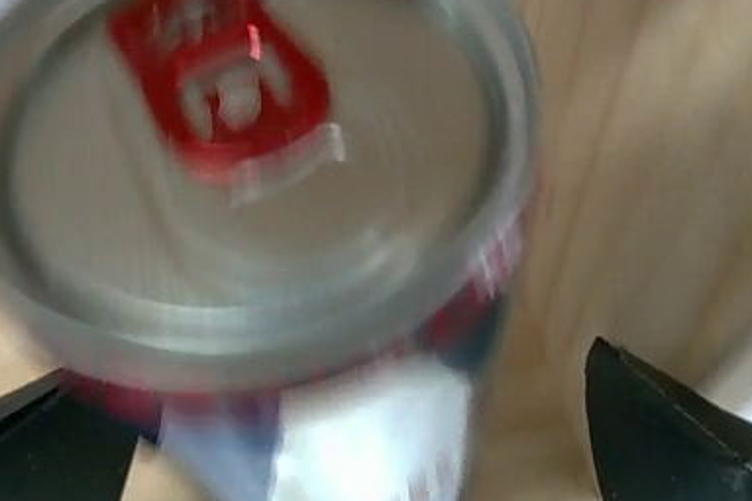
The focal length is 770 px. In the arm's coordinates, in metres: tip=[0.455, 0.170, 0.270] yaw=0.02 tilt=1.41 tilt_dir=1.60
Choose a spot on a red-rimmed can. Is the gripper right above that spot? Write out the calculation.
Red-rimmed can: at (205, 59)
Going straight down, the gripper lands at: (361, 363)
Offset right in the image ~ -0.005 m
Offset up in the image ~ -0.007 m (measured parallel to the ground, though from here the point appears above the landing spot)
Image right, in the arm's axes = (cos(yaw), sin(yaw)) = (cos(0.02), sin(0.02)) = (1.000, 0.020)
Image up, in the arm's axes = (-sin(yaw), cos(yaw)) = (-0.020, 1.000)
Move = offset right * image right + offset up * image up = -0.005 * (1.000, 0.020) + (-0.007) * (-0.020, 1.000) = (-0.005, -0.007) m
Goal = tip + move = (0.455, 0.170) + (-0.005, -0.007) = (0.450, 0.163) m
Length of the move = sqrt((-0.005)**2 + (-0.007)**2) = 0.009 m
Lined up (within 0.02 m)? 0.009 < 0.02, so yes
